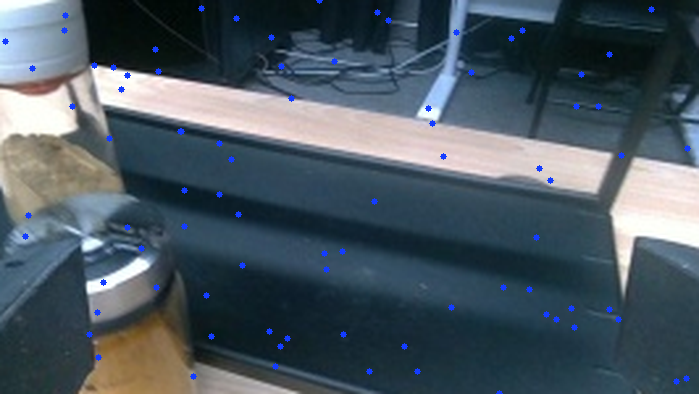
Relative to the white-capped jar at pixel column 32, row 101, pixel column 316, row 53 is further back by 78 in.
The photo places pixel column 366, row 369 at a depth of 10 in.
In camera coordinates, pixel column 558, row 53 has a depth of 62 in.
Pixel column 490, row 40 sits 88 in from the camera.
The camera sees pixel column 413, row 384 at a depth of 10 in.
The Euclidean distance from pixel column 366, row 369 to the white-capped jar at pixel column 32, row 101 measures 8 in.
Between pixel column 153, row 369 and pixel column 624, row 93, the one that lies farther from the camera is pixel column 624, row 93.
